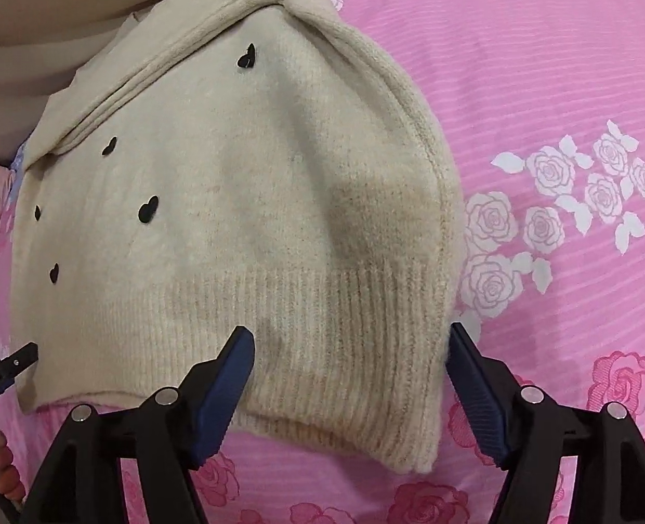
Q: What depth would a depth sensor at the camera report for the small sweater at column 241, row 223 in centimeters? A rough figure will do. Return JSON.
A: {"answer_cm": 14}
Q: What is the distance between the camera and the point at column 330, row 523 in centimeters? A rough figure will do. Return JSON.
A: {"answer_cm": 10}
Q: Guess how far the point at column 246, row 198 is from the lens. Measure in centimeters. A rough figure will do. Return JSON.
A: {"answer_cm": 14}
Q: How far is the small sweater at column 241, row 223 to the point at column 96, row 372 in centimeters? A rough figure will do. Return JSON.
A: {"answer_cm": 14}
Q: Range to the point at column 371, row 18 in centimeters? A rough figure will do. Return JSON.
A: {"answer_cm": 16}
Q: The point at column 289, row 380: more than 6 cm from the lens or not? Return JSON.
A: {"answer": true}
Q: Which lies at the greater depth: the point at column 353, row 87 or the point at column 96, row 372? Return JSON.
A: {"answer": "point at column 96, row 372"}
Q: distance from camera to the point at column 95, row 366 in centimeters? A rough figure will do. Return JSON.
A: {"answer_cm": 16}
